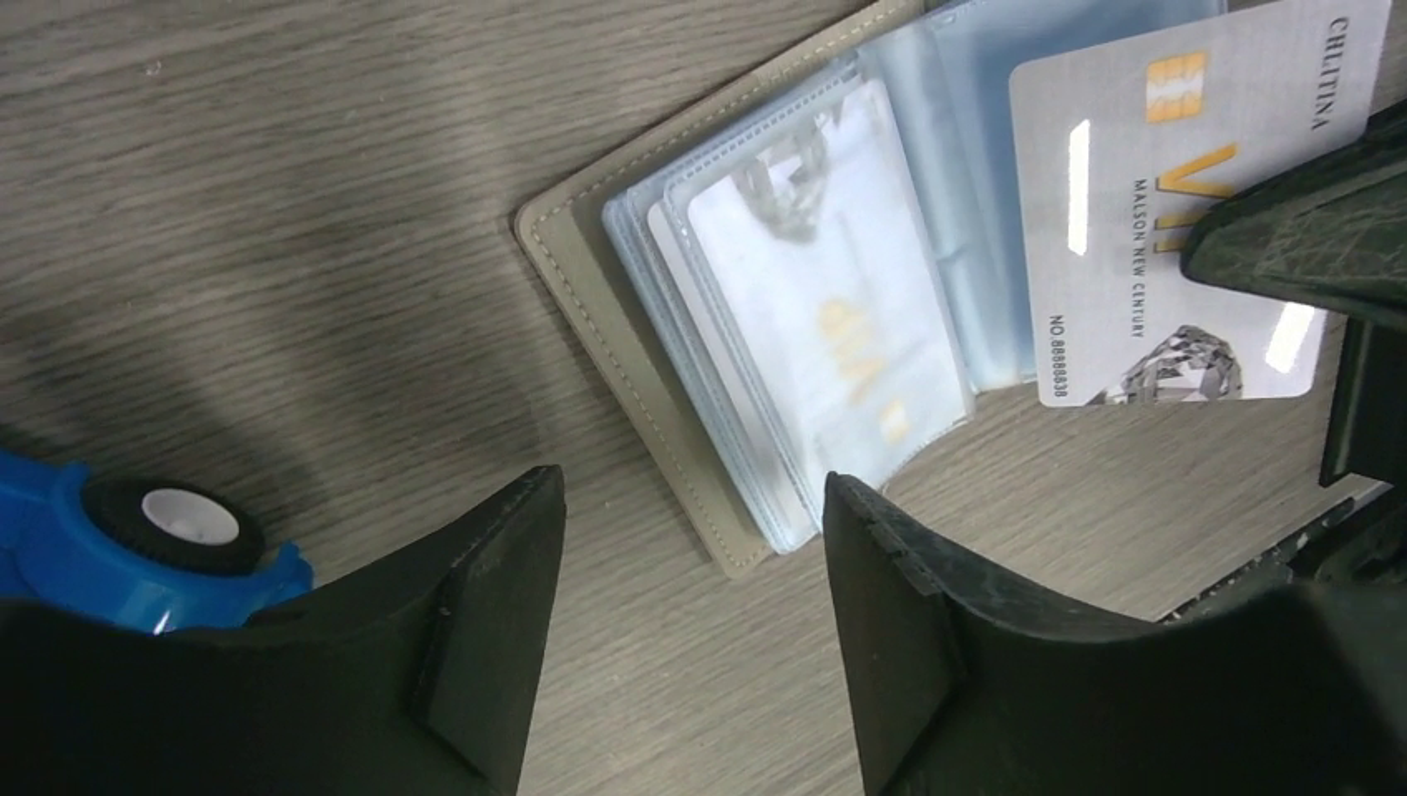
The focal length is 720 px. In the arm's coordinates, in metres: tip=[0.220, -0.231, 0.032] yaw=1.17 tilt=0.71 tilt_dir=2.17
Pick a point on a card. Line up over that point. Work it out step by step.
Card: at (1170, 115)
Spot straight below the gripper: (652, 456)
Offset right in the picture ≈ 0.084 m
Offset up in the picture ≈ 0.074 m
Picture right, in the arm's axes = (cos(yaw), sin(yaw)) = (cos(1.17), sin(1.17)) = (0.390, 0.921)
Picture up, in the arm's axes = (-sin(yaw), cos(yaw)) = (-0.921, 0.390)
Move = offset right · picture right + offset up · picture up = 0.084 · (0.390, 0.921) + 0.074 · (-0.921, 0.390) = (-0.035, 0.106) m
Goal = tip + move = (0.220, -0.231) + (-0.035, 0.106) = (0.185, -0.125) m
Length of the move = √((-0.035)² + 0.106²) = 0.112 m
Lined up before the move (within 0.02 m)? 0.112 ≥ 0.02, so no
